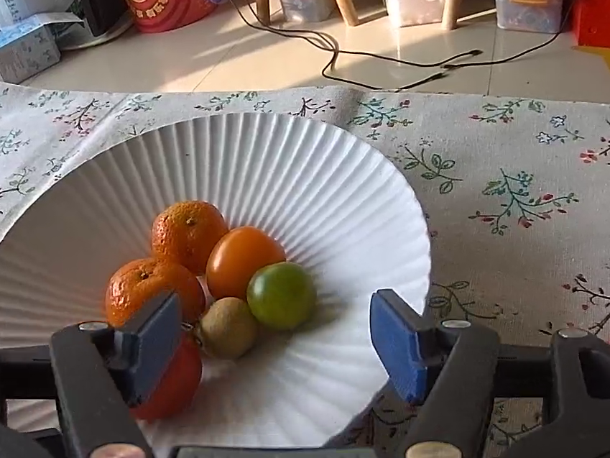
estimated width of the green tomato at x=280, y=292	26mm.
estimated 3D distance, the ribbed white dish at x=340, y=208 to the orange tomato at x=244, y=251	48mm.
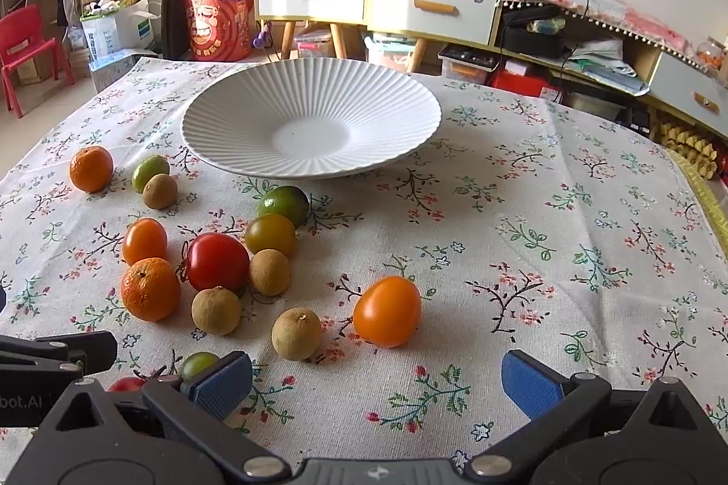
estimated width of the orange tomato at x=386, y=313	31mm.
estimated 3D distance, the tangerine at x=150, y=287 to the orange tomato at x=386, y=313	127mm.
